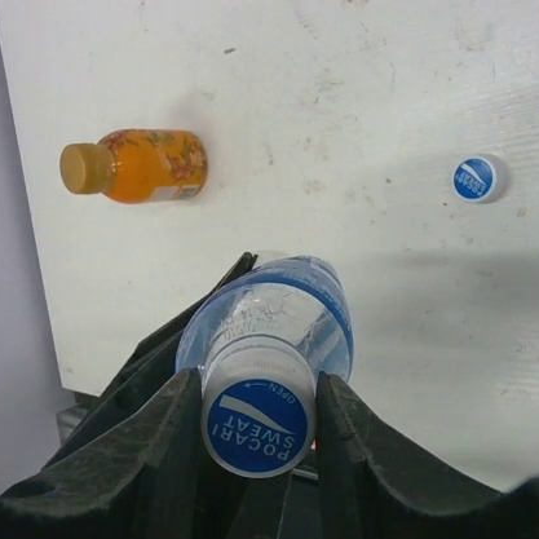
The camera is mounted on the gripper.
### Teleop here, how wide is the blue label @ [255, 414] so I can set the jaws?
0.9 inches

